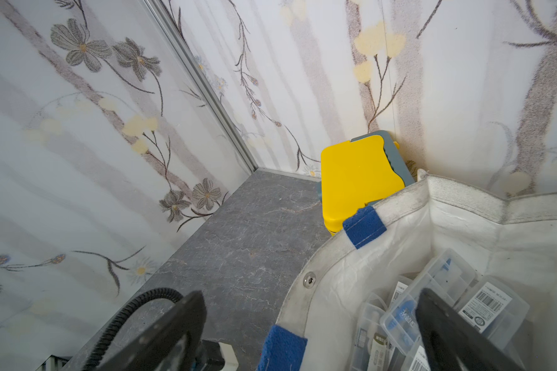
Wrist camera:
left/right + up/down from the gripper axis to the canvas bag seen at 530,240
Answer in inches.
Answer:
right: 7.9 and down: 1.6
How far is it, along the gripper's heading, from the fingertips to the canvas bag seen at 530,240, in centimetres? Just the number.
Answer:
9.0
